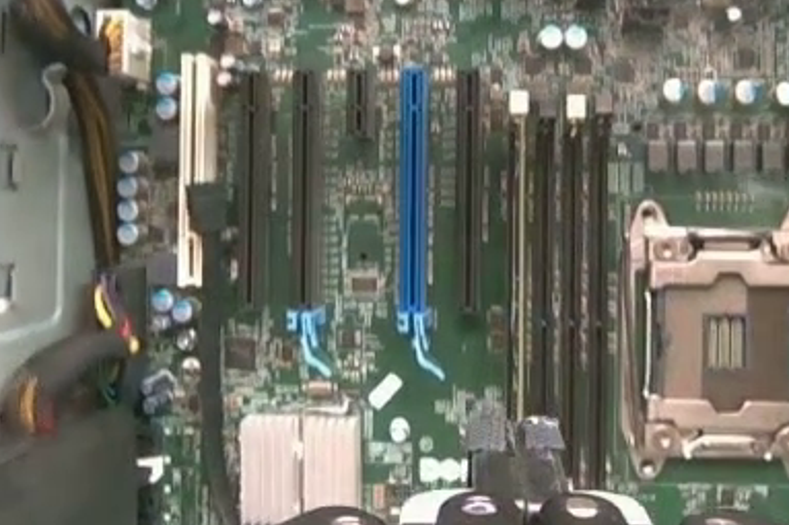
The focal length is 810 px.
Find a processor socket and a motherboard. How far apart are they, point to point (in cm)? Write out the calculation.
Processor socket: pixel (726, 326), depth ≈ 30.0 cm
Motherboard: pixel (536, 186), depth ≈ 30.5 cm
Offset in the image plane ≈ 8.7 cm
Depth offset = 30.5 - 30.0 = 0.5 cm
Straight-line distance = √(offset in the image plane² + depth offset²) = √(8.7² + 0.5²) = 8.7 cm
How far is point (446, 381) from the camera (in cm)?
30.7
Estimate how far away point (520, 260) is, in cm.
30.3
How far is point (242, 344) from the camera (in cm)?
31.1
